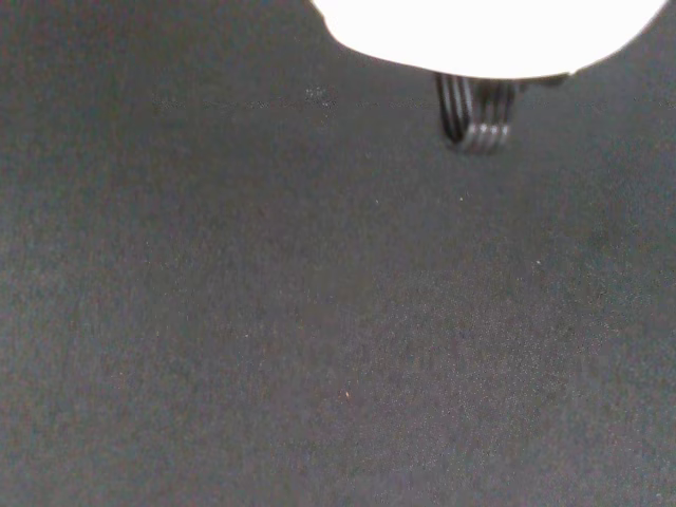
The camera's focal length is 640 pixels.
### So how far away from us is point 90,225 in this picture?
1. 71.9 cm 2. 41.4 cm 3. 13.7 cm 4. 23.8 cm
4. 23.8 cm

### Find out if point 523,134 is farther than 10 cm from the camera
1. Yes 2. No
1. Yes

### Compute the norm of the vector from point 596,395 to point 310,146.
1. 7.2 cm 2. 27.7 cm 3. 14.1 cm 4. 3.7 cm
3. 14.1 cm

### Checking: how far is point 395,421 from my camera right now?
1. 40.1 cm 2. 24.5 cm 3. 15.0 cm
2. 24.5 cm

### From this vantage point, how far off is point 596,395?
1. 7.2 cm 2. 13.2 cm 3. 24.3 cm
3. 24.3 cm

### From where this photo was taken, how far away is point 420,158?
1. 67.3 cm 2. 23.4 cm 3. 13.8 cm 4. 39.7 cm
2. 23.4 cm

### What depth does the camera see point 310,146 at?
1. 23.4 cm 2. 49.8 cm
1. 23.4 cm

